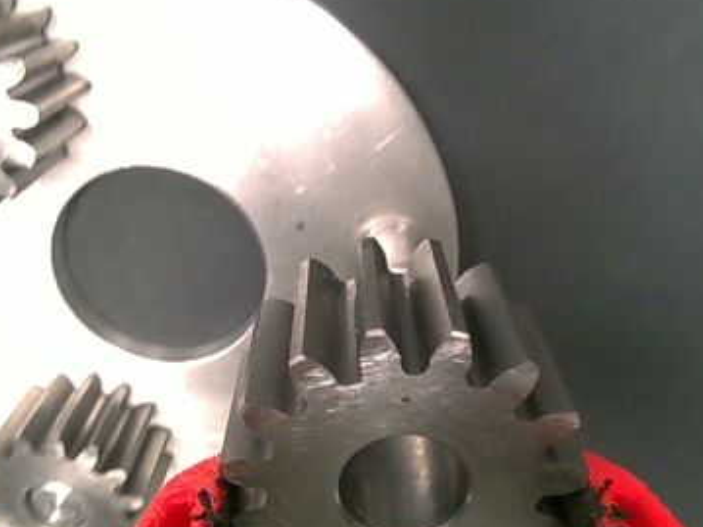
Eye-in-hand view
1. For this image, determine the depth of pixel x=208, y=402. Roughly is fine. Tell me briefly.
The camera is 190 millimeters from pixel x=208, y=402.
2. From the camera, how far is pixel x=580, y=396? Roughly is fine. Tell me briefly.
Approximately 195 millimeters.
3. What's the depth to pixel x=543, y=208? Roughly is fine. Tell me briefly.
Roughly 174 millimeters from the viewpoint.
